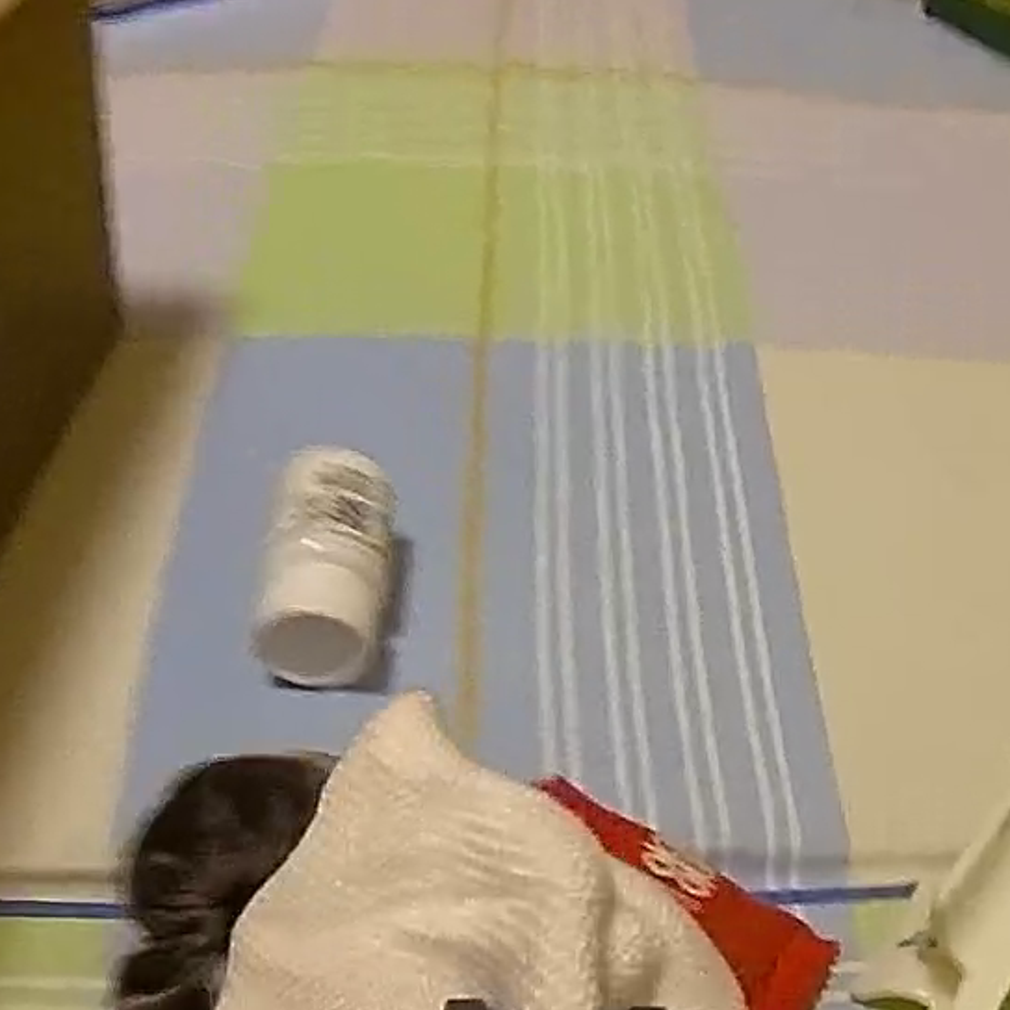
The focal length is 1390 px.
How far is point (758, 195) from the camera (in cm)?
42.4
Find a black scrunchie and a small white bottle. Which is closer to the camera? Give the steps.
Black scrunchie: pixel (220, 832), depth ≈ 22.2 cm
Small white bottle: pixel (322, 598), depth ≈ 26.8 cm
Comparison: 22.2 < 26.8
Closer to the camera: black scrunchie
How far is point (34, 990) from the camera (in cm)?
23.3
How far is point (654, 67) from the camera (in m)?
0.481
